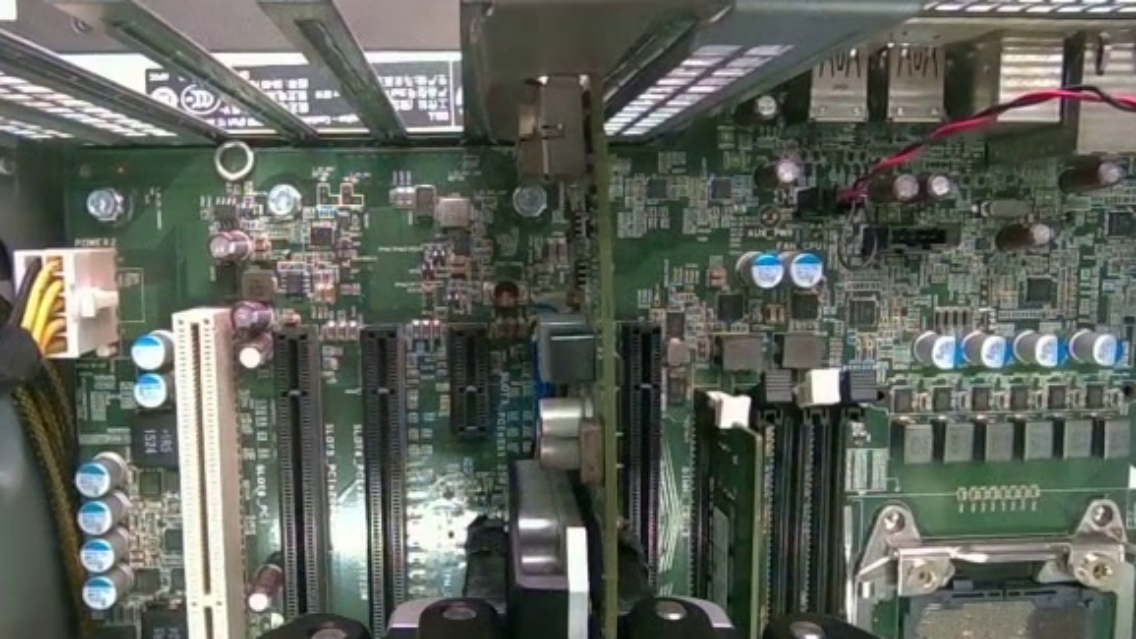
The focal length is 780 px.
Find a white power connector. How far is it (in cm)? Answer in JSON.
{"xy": [89, 268], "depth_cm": 16.9}
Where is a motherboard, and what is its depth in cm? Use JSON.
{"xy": [875, 392], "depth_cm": 17.6}
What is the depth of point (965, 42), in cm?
16.5
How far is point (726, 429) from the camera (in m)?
0.176
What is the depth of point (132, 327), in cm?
18.4
